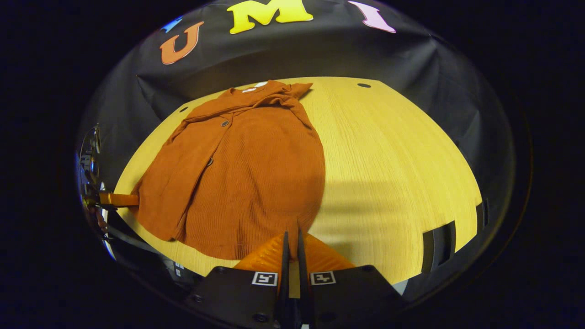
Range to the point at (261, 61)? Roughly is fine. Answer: 47cm.
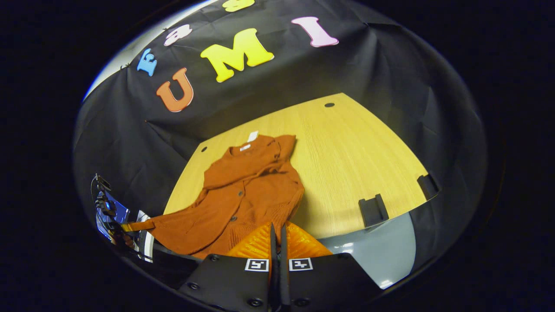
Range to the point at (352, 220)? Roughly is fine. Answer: 26cm.
